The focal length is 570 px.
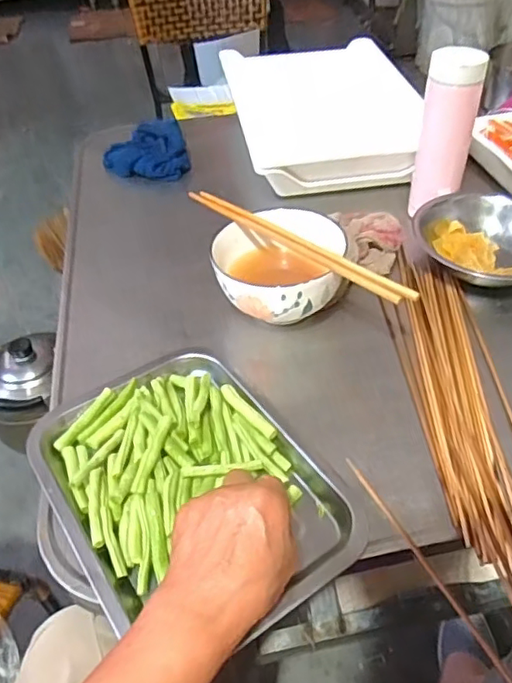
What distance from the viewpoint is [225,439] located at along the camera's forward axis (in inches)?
18.40

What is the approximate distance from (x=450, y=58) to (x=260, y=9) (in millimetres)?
1149

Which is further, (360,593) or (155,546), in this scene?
(360,593)

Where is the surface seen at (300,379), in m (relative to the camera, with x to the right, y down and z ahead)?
(0.042, 0.036, 0.537)

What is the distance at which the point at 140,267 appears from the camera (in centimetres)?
66.4

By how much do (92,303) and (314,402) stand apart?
267 mm

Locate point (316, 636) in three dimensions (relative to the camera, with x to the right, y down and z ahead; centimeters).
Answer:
(6.0, 29.2, 55.2)

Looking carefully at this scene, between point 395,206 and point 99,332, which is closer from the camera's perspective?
point 99,332

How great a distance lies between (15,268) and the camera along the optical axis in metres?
1.610

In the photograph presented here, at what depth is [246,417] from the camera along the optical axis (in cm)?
47.7

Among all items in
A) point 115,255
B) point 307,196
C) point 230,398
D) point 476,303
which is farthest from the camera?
point 307,196

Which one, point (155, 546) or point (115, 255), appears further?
point (115, 255)

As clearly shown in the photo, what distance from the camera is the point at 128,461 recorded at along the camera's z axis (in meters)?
0.454

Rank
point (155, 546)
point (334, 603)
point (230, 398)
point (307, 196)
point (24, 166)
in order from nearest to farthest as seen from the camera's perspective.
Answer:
point (155, 546) → point (230, 398) → point (334, 603) → point (307, 196) → point (24, 166)

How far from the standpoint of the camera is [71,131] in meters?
2.154

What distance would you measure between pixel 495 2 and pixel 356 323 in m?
2.223

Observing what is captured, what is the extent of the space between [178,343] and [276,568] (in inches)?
11.25

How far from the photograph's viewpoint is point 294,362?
55.6 centimetres

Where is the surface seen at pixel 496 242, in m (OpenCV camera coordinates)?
(0.286, -0.117, 0.672)

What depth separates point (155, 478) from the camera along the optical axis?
442 millimetres

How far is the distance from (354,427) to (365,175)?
0.373m

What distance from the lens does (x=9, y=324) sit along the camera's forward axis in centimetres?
143.0

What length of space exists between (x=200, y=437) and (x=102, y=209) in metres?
0.410
